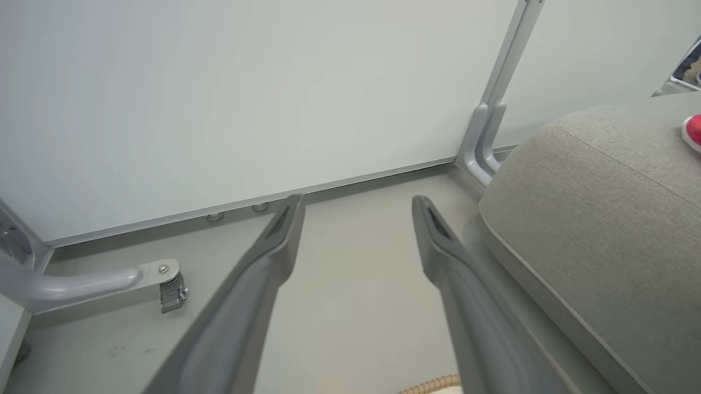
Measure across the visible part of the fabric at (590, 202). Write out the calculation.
Physical size ≈ 40.0 cm
Opposite edges: (590, 109), (590, 361)
Size in the image = 361 - 109 = 252 px
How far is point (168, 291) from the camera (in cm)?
42.6
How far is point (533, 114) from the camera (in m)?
0.77
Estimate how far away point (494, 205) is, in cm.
48.9
